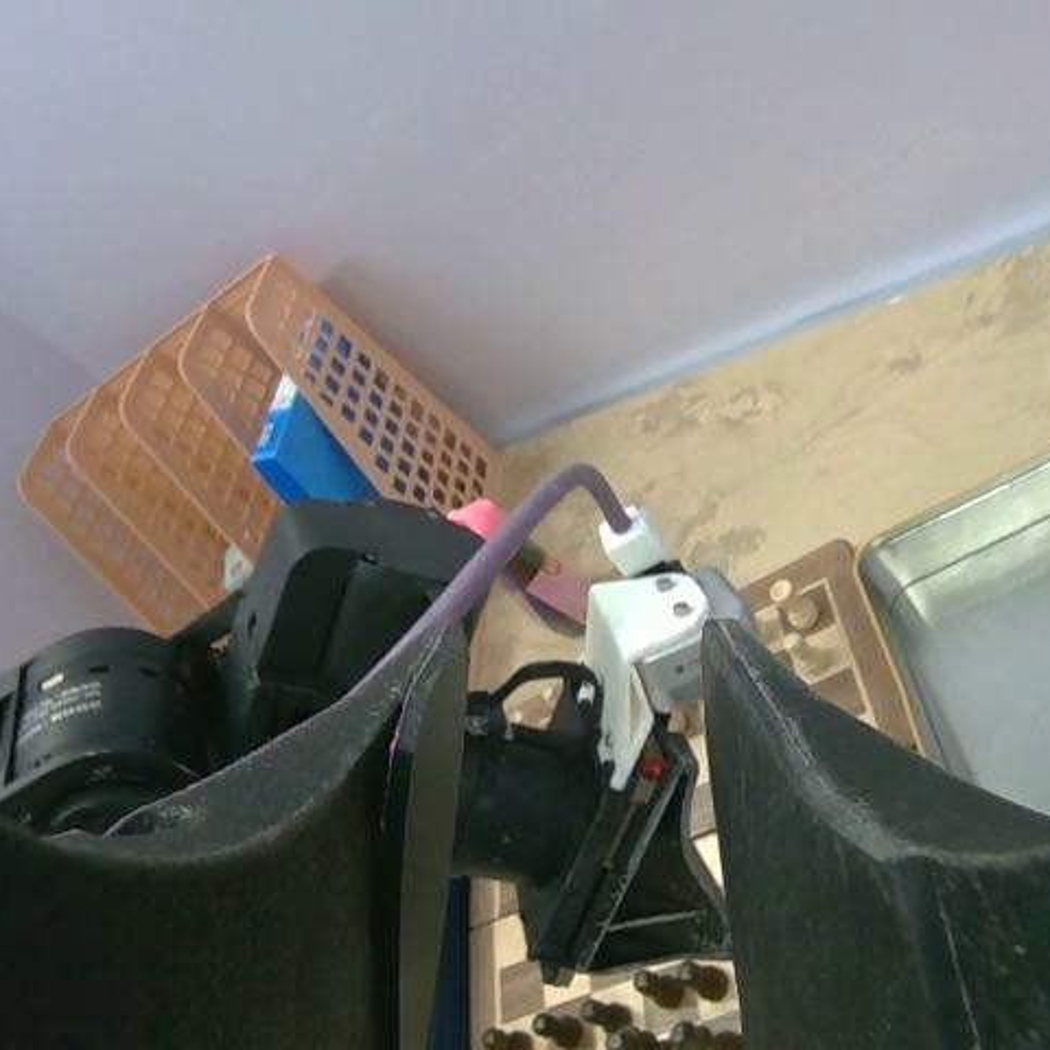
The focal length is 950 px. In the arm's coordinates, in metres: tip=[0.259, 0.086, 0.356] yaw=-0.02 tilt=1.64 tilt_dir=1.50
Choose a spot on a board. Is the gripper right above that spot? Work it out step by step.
Board: pixel (817, 611)
Spot straight below the gripper: right of the image
Offset right in the image ≈ -0.077 m
Offset up in the image ≈ 0.247 m
Image right, in the arm's axes = (cos(yaw), sin(yaw)) = (cos(-0.02), sin(-0.02)) = (1.000, -0.020)
Image up, in the arm's axes = (-sin(yaw), cos(yaw)) = (0.020, 1.000)
Move = offset right × image right + offset up × image up = -0.077 × (1.000, -0.020) + 0.247 × (0.020, 1.000) = (-0.072, 0.249) m
Target = tip + move = (0.259, 0.086) + (-0.072, 0.249) = (0.187, 0.335) m
Distance to move = √((-0.072)² + 0.249²) = 0.259 m
Lined up (within 0.02 m)? 0.259 ≥ 0.02, so no
